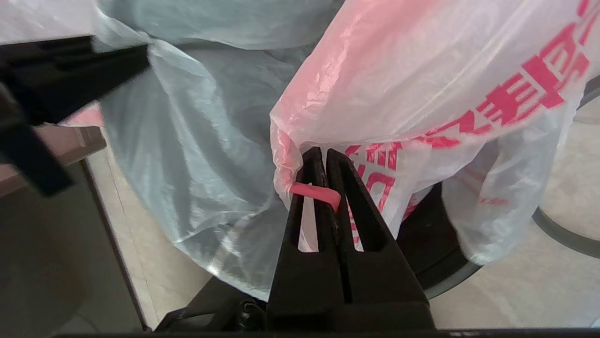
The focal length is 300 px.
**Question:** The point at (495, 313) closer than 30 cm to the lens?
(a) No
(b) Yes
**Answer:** a

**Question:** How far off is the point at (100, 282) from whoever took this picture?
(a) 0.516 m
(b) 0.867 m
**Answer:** b

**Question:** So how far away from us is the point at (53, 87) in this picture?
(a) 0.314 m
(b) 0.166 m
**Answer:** b

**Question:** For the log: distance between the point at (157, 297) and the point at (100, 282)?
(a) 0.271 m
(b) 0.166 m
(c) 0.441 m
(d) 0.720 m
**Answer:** b

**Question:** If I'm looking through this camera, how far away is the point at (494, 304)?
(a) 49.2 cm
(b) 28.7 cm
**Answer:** a

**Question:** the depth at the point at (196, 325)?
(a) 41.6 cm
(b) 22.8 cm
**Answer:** a

